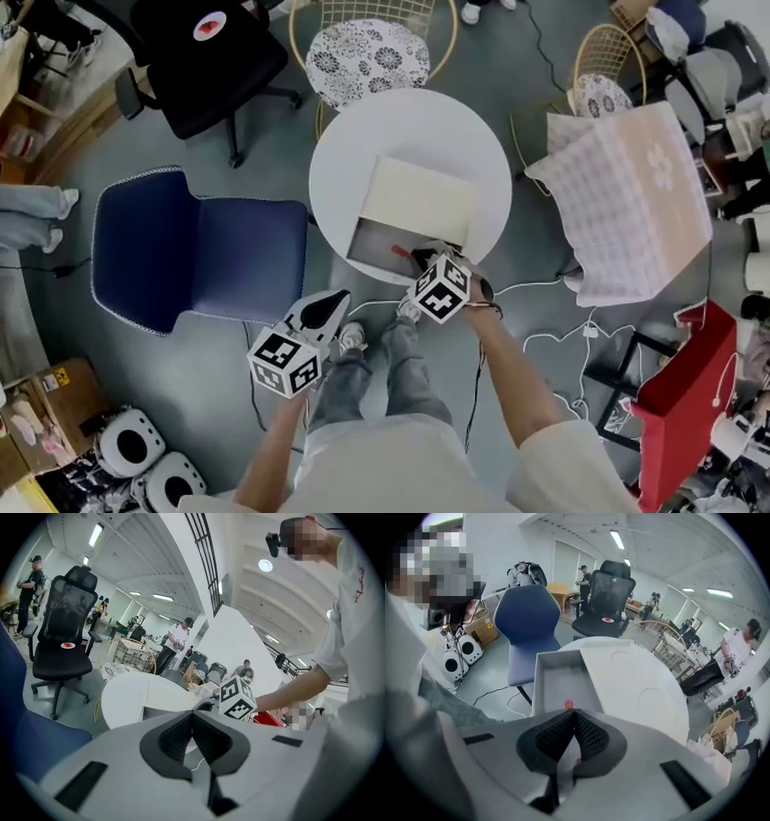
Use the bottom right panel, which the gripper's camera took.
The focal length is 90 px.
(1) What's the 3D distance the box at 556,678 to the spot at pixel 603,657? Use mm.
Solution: Approximately 116 millimeters.
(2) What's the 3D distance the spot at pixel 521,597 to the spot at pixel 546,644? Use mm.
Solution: Approximately 388 millimeters.
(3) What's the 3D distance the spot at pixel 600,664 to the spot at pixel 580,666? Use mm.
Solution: Approximately 73 millimeters.
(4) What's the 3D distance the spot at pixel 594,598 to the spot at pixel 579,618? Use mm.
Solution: Approximately 355 millimeters.
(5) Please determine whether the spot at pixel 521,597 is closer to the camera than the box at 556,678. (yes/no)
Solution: No.
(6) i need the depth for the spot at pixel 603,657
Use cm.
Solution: Approximately 18.4 centimeters.
